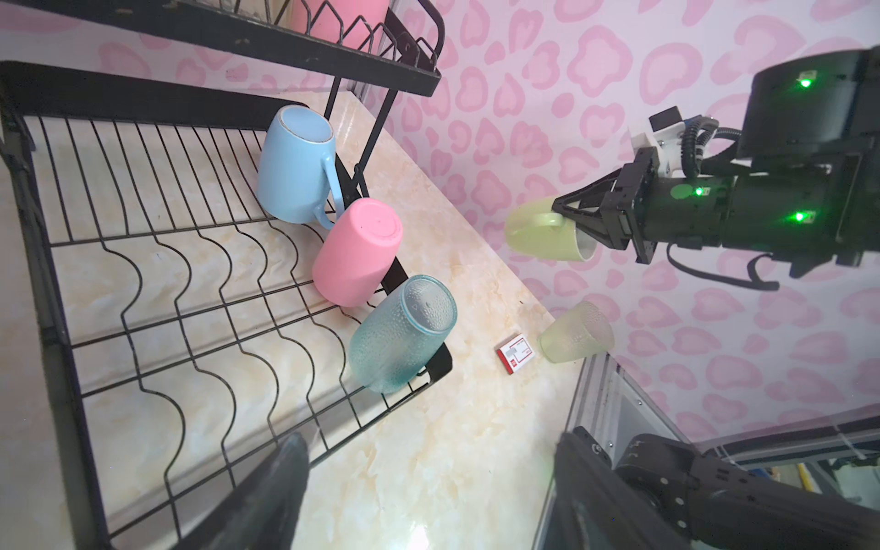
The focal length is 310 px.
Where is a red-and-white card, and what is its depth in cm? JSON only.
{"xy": [517, 352], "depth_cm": 49.0}
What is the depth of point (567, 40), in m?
0.482
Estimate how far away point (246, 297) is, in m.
0.313
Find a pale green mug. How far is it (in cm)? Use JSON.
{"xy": [539, 236], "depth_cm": 37.9}
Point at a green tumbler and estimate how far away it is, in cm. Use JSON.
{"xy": [576, 332], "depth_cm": 48.5}
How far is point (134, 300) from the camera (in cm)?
26.4
